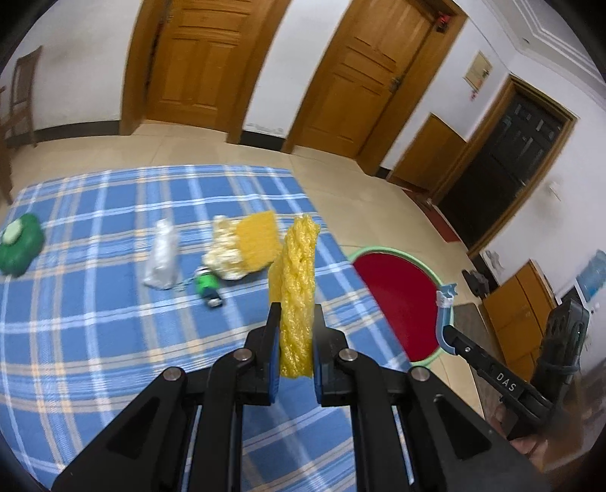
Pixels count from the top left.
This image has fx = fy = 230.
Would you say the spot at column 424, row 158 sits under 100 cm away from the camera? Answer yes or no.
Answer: No
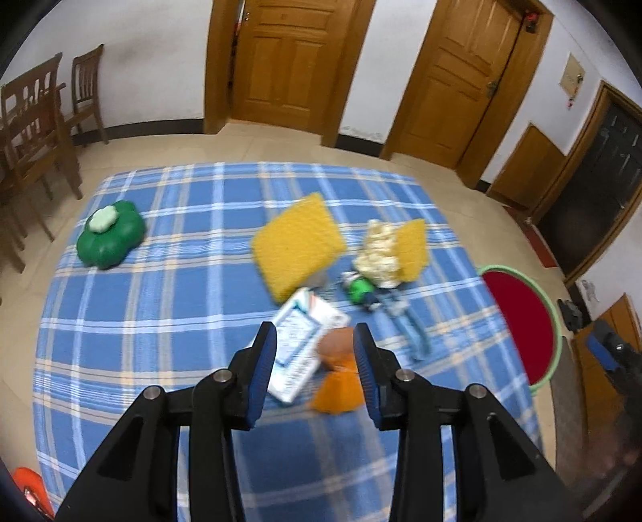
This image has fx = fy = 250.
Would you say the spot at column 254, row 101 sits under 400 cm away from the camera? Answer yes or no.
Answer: Yes
